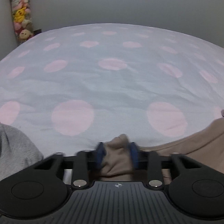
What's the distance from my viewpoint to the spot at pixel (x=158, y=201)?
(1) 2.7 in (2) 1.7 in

(2)

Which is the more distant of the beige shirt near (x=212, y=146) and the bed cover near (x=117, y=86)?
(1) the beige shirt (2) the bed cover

(2)

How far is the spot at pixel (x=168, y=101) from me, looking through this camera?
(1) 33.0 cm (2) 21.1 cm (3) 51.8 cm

(2)

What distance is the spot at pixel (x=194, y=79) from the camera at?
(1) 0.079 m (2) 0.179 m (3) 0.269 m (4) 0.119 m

(3)

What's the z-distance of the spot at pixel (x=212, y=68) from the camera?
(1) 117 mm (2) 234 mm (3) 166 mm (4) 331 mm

(4)

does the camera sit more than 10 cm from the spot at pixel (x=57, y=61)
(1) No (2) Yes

(2)

